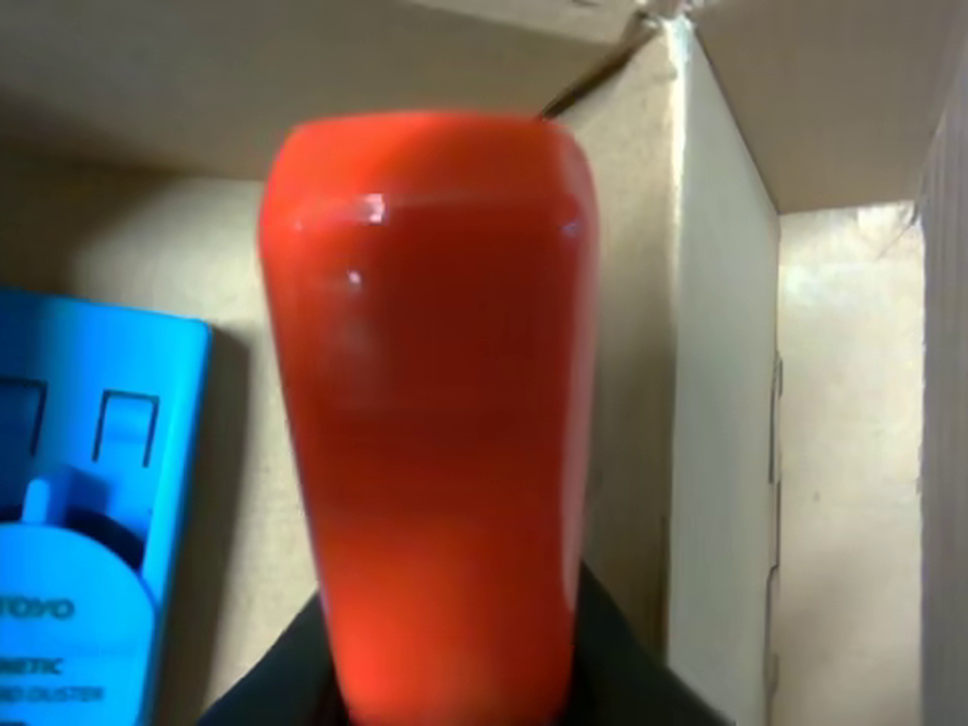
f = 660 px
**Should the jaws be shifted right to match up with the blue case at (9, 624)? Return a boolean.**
false

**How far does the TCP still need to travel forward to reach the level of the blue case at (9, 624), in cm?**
1.9 cm in the pointing direction.

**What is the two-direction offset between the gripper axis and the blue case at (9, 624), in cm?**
It's 8.8 cm to the left and 2.6 cm down.

